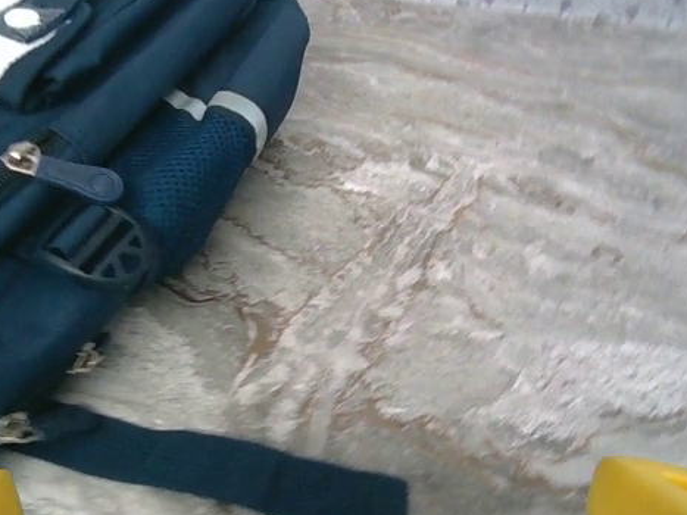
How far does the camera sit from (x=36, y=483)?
20.1cm

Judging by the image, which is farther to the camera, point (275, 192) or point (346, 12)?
point (346, 12)

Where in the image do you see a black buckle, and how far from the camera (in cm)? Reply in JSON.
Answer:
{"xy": [103, 244], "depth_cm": 20.0}

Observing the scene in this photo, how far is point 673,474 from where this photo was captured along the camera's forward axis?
86 mm

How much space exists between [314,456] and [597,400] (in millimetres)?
120

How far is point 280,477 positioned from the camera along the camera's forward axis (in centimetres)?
20.6

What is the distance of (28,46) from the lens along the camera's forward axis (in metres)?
0.225

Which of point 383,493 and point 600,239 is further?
point 600,239

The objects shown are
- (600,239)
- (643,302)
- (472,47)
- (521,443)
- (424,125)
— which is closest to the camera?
(521,443)

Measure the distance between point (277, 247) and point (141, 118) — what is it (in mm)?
90

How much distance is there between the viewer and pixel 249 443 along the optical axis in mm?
212

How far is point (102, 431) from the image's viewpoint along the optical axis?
21.4 cm

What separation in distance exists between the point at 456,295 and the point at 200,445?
136mm

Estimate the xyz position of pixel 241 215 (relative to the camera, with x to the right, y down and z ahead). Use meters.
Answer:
(-0.054, -0.022, 0.303)

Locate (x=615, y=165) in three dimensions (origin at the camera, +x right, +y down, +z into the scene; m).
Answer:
(0.159, -0.054, 0.351)

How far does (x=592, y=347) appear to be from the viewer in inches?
10.27

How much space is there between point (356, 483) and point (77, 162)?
0.157 metres

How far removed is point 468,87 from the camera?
0.400 m
